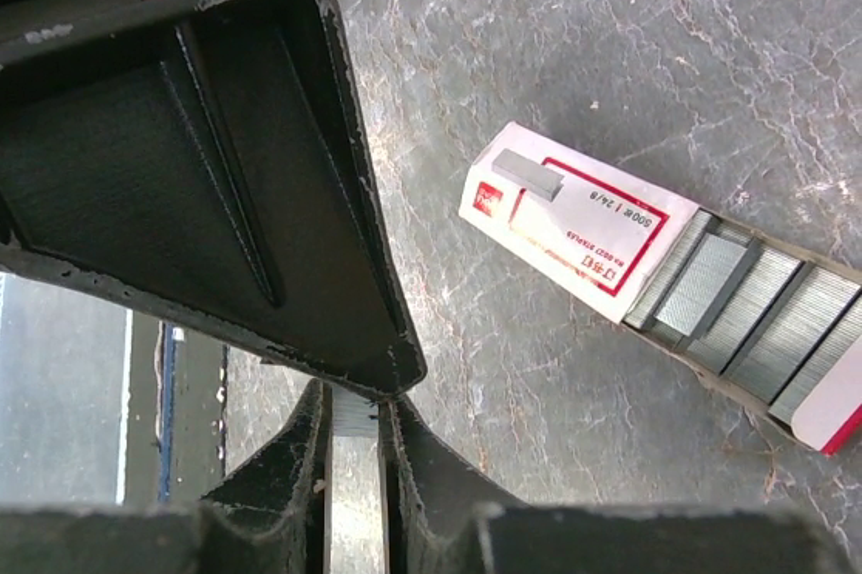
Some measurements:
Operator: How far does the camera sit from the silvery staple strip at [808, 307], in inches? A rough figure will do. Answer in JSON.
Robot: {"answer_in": 6}
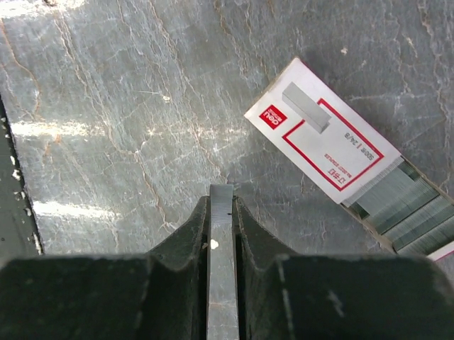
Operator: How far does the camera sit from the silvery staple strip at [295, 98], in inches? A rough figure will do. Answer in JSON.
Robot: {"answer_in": 5}
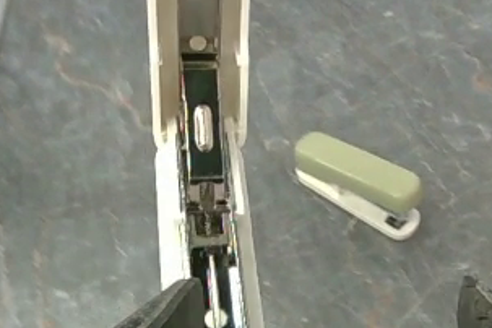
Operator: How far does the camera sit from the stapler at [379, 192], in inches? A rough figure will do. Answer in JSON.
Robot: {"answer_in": 17}
